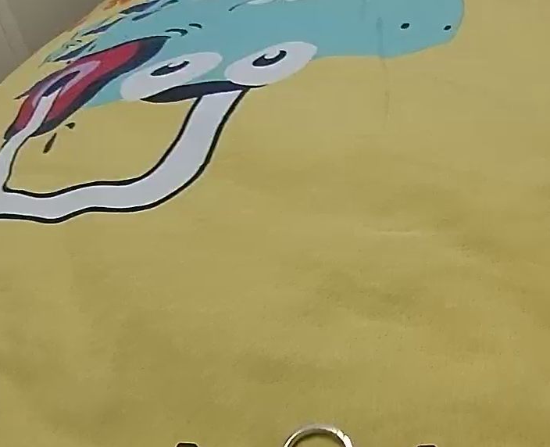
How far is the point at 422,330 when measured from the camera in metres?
0.139

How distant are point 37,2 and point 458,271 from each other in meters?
1.509

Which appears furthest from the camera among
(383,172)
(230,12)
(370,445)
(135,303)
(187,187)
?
(230,12)

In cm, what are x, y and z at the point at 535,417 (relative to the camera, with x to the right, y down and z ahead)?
(7.1, 4.9, 10.8)

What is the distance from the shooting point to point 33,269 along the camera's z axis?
22.2cm

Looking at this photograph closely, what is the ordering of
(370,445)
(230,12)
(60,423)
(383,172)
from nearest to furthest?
(370,445)
(60,423)
(383,172)
(230,12)

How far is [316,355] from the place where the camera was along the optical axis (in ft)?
0.466

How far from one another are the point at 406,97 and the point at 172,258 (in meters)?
0.151

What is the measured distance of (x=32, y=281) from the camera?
215mm

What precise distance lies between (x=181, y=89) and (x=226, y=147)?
0.355 ft

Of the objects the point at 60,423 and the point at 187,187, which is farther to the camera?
the point at 187,187

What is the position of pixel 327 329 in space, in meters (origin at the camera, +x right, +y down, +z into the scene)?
(0.017, 0.033, 0.149)

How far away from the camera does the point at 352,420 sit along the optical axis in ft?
0.404

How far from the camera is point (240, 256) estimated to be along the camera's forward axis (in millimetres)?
185

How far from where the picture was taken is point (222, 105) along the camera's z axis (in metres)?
0.293

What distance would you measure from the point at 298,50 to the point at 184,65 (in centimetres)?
9.5

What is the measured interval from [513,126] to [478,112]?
2.1 centimetres

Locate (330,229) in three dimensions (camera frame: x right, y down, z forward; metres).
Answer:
(0.021, 0.002, 0.183)

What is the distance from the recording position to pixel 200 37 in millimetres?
444

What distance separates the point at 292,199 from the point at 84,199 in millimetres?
125

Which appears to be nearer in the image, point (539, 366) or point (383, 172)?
point (539, 366)

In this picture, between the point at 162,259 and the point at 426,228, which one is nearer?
the point at 426,228

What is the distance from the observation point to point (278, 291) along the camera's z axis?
0.166 m
